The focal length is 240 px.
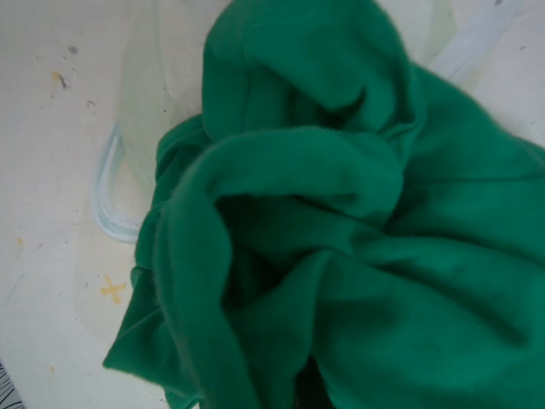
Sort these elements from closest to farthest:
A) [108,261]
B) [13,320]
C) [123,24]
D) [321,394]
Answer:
[321,394]
[123,24]
[108,261]
[13,320]

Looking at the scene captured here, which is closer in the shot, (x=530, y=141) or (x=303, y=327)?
(x=303, y=327)

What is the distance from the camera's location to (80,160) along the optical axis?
0.165 m

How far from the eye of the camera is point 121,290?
188 mm

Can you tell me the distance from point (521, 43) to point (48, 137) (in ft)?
0.916

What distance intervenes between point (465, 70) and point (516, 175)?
0.068 meters

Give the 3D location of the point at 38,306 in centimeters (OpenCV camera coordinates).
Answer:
(-19.6, 8.0, 20.8)

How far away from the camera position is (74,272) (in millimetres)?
191

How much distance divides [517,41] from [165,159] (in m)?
0.183

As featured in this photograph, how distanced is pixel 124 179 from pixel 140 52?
7.5 centimetres

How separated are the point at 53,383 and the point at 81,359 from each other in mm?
48

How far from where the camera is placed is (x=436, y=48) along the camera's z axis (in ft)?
0.370

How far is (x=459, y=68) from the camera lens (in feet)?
0.372

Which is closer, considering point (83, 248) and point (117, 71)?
point (117, 71)

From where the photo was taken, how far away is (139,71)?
142 millimetres

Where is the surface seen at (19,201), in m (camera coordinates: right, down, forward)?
(-0.190, -0.002, 0.183)

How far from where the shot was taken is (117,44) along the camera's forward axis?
140 mm

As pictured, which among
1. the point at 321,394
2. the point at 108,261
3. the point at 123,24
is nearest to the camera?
the point at 321,394

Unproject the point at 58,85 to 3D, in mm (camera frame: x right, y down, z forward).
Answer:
(-138, -72, 153)

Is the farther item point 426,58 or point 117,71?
point 117,71

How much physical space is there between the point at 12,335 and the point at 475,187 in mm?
352

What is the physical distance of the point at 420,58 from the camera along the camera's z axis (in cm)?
11.5

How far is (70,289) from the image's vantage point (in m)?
0.197
